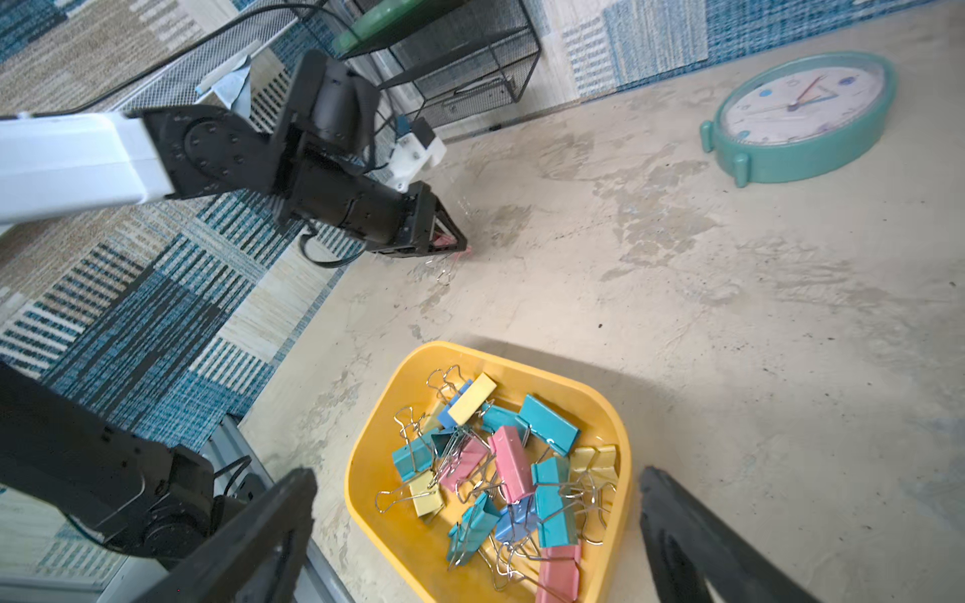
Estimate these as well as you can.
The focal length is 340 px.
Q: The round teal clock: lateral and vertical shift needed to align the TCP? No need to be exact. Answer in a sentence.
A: Lining up the fingers on the round teal clock means moving them 0.29 m to the right and 0.08 m up.
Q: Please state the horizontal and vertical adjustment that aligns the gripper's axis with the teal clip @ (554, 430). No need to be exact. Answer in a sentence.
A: To center the teal clip @ (554, 430) on the tool axis, the gripper moves 0.06 m to the right and 0.13 m down.
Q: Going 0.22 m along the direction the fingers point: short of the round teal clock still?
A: yes
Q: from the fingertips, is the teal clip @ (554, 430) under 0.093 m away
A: no
